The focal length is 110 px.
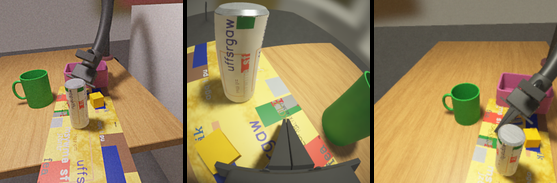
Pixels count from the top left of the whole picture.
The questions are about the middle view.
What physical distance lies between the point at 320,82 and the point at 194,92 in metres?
0.274

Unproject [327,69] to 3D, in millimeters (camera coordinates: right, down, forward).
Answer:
(150, -66, 297)

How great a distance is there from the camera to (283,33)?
7.265 feet

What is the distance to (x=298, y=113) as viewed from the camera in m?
0.179

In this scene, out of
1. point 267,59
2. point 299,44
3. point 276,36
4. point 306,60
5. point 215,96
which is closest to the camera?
point 215,96

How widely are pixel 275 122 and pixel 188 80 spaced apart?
0.184 meters

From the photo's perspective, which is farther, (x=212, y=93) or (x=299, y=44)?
(x=299, y=44)

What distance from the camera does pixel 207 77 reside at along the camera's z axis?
0.172 m

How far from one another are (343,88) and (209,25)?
282.2cm

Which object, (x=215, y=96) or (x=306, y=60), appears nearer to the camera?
(x=215, y=96)

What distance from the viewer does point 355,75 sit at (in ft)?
1.150

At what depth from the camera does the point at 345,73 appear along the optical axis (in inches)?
12.74

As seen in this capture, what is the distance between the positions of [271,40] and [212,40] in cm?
108.7

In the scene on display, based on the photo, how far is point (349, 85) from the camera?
0.288 metres

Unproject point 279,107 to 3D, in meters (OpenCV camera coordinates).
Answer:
(0.001, 0.027, 0.177)

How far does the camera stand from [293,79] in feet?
0.751

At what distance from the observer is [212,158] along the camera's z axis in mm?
78
